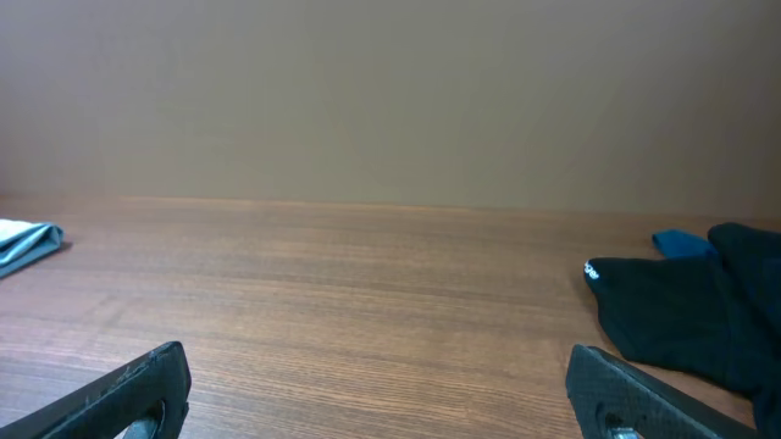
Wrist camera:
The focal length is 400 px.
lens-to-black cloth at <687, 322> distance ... 340 millimetres
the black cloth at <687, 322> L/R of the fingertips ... right
